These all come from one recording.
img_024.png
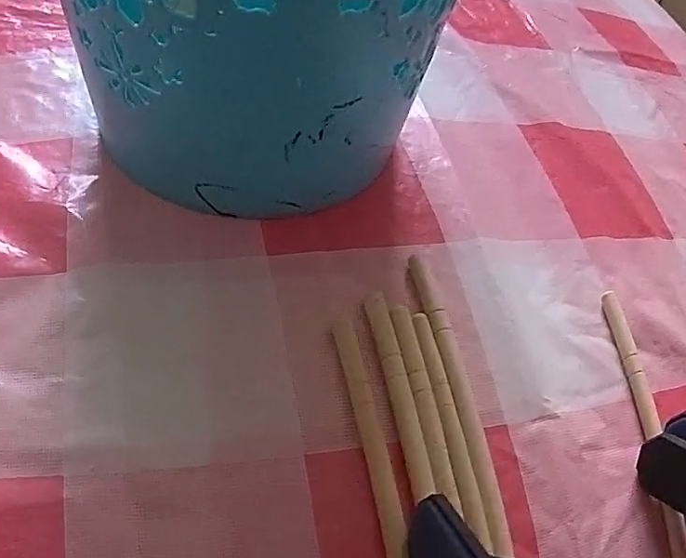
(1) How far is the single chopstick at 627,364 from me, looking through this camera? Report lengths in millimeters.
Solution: 163
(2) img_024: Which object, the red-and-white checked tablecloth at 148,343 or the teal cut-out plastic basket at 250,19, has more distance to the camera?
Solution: red-and-white checked tablecloth
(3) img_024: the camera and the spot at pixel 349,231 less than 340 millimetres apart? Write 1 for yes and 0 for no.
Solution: 1
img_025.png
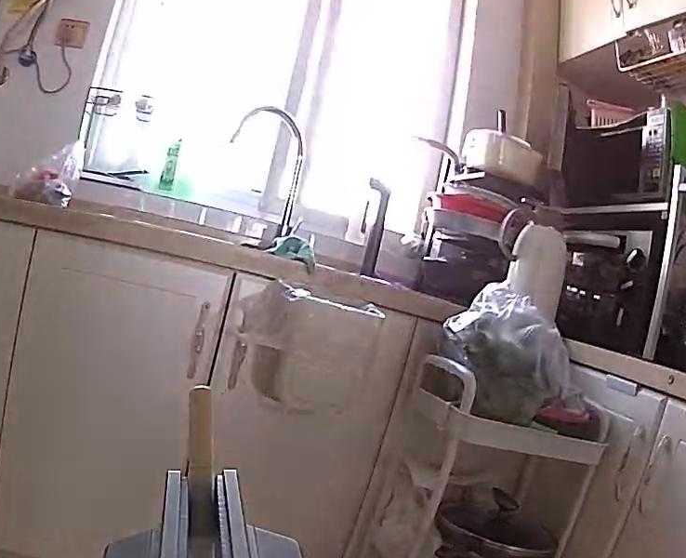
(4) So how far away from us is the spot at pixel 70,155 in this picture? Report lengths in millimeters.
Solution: 1237
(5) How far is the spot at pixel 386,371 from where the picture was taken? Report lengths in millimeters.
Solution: 1119
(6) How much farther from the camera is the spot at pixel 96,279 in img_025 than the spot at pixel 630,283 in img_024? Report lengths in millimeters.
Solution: 774
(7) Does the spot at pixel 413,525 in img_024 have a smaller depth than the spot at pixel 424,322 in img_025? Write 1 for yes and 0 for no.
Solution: 1
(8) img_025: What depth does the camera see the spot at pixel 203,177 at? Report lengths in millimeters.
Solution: 1601
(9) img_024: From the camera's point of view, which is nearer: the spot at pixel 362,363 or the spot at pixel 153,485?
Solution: spot at pixel 153,485
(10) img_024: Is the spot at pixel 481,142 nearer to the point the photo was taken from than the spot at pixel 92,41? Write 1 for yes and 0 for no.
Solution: 0
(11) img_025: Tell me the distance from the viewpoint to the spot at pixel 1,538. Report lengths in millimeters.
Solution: 919
